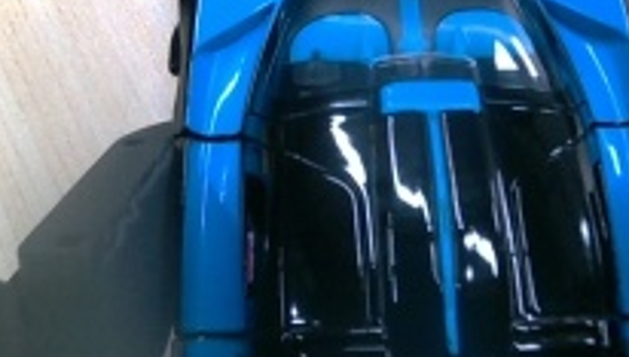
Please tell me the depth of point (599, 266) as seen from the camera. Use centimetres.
7.6 cm
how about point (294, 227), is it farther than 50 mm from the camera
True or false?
True
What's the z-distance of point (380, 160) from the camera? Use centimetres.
7.6 cm
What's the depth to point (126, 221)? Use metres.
0.068 m
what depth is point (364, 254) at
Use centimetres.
7.6 cm
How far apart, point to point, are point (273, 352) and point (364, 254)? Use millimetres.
15 mm
